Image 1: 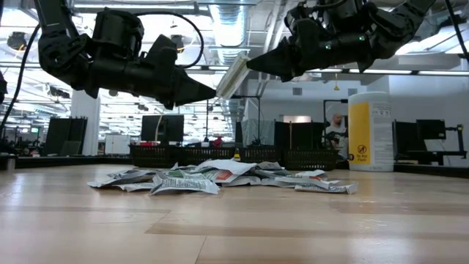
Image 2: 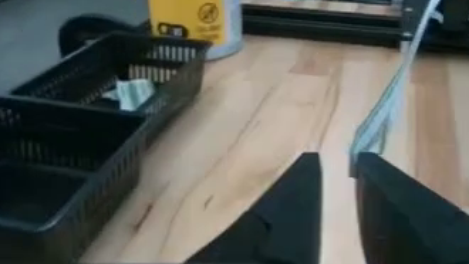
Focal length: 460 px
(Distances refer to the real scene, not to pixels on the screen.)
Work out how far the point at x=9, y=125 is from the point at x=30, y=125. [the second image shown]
2 cm
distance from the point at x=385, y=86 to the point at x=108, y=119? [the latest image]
28 cm
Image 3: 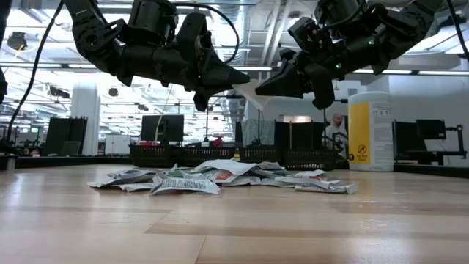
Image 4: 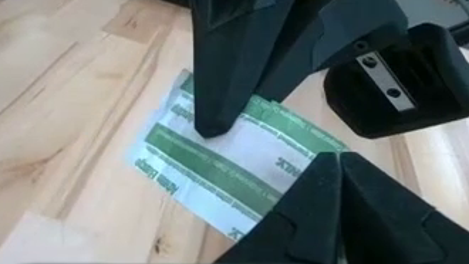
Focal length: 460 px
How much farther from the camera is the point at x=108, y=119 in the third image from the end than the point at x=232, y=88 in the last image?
21 cm
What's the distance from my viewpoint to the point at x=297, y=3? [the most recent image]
15 cm
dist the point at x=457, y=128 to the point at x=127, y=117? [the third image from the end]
28 cm
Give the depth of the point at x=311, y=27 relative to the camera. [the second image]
59 cm
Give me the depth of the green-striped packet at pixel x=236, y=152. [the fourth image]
12 cm
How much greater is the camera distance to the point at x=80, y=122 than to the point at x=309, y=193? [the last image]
26 cm
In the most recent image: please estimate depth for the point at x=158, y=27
48 cm
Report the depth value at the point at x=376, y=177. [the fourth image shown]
9 cm
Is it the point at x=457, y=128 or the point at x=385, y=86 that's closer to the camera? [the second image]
the point at x=457, y=128
